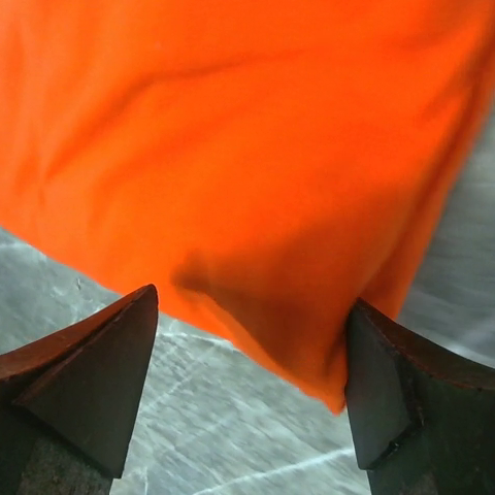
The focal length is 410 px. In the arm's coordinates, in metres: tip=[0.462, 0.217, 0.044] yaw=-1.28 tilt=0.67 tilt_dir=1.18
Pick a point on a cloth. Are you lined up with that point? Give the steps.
Cloth: at (255, 159)
Spot straight below the gripper: (243, 295)
Gap right in the image: about 0.001 m
Gap up in the image: about 0.049 m
Image right, in the arm's axes = (cos(yaw), sin(yaw)) = (cos(-1.28), sin(-1.28)) = (0.287, -0.958)
Image up, in the arm's axes = (-sin(yaw), cos(yaw)) = (0.958, 0.287)
Move = gap right * image right + gap up * image up = 0.001 * (0.287, -0.958) + 0.049 * (0.958, 0.287) = (0.047, 0.013) m
Target = tip + move = (0.462, 0.217) + (0.047, 0.013) = (0.509, 0.230) m
Distance to move = sqrt(0.047^2 + 0.013^2) = 0.049 m
Lined up (within 0.02 m)? 0.049 >= 0.02, so no
